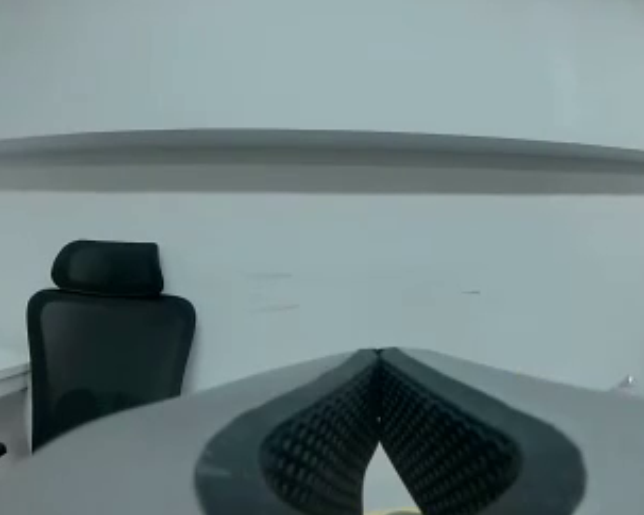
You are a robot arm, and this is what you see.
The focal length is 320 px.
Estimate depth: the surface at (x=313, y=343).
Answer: Approximately 104.2 cm.
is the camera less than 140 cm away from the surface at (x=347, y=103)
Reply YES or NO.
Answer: YES.
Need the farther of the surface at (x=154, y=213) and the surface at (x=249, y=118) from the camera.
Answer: The surface at (x=154, y=213).
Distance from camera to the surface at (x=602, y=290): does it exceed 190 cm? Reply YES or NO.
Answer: NO.
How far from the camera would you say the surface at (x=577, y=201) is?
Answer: Approximately 104.5 cm.
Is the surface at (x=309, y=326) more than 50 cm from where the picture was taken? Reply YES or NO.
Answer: YES.
